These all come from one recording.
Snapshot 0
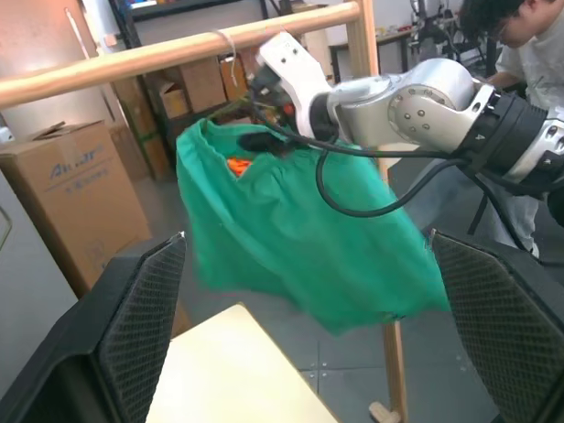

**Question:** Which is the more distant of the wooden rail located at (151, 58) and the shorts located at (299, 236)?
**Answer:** The shorts

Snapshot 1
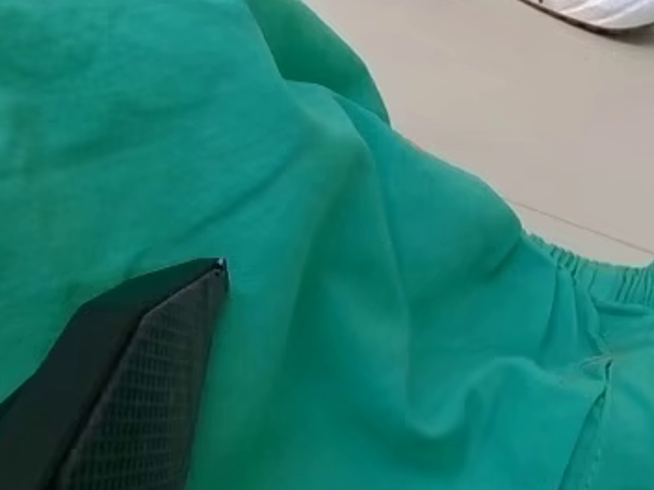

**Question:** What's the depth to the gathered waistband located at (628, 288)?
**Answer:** 0.193 m

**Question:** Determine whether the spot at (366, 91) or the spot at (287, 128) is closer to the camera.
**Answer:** The spot at (287, 128)

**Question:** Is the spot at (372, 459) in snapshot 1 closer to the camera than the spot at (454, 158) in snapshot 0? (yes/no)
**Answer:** Yes

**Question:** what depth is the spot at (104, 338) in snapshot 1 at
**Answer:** 0.076 m

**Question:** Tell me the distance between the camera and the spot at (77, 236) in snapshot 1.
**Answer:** 0.107 m

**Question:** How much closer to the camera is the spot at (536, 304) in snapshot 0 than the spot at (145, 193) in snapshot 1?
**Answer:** 0.048 m

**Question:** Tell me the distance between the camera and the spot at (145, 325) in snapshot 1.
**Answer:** 0.078 m

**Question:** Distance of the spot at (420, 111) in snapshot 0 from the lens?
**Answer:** 0.268 m

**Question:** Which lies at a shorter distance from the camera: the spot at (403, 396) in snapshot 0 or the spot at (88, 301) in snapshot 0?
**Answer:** The spot at (88, 301) in snapshot 0

